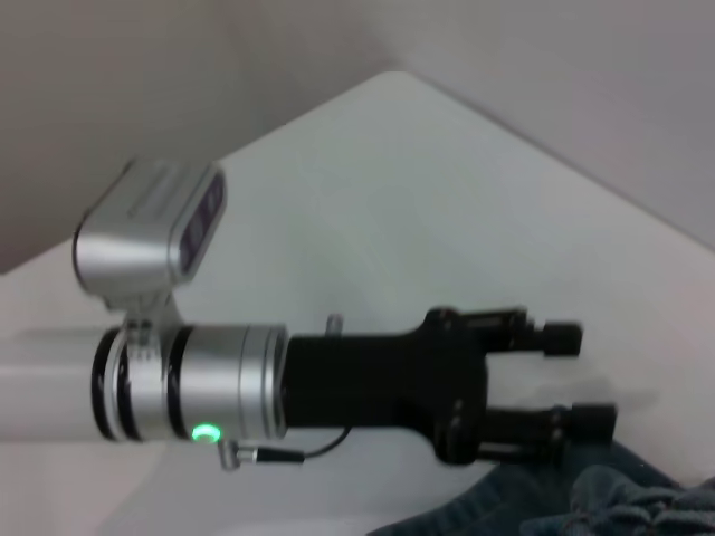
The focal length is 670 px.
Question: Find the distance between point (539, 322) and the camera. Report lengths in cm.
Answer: 46.7 centimeters

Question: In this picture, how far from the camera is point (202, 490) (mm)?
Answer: 451 millimeters

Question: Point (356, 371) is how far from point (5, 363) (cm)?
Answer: 15.6 centimeters

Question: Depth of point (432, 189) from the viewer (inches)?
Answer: 23.7 inches

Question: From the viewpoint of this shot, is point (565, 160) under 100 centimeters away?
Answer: yes

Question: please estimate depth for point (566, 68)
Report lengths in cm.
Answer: 51.1 centimeters

